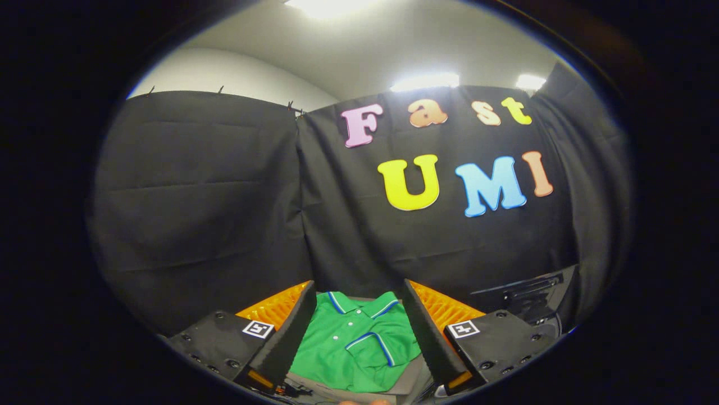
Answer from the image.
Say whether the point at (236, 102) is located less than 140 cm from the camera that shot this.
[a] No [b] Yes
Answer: b
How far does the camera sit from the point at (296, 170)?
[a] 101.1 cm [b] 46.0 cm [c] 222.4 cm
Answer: a
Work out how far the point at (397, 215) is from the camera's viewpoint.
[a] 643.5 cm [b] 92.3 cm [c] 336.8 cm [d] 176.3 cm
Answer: b
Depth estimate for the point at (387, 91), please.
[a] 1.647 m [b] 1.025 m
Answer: b
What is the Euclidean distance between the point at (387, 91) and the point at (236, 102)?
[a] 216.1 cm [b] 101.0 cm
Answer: b
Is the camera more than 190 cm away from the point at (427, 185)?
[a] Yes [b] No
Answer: b
